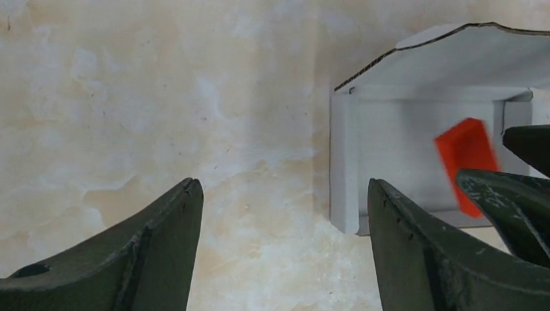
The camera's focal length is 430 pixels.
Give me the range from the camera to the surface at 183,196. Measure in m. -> About 0.13 m.
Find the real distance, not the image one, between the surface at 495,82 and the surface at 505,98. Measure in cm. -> About 6 cm.
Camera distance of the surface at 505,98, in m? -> About 0.28 m.
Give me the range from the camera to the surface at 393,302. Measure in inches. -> About 5 in.
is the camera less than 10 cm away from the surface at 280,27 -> No.
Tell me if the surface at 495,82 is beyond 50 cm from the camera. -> No.
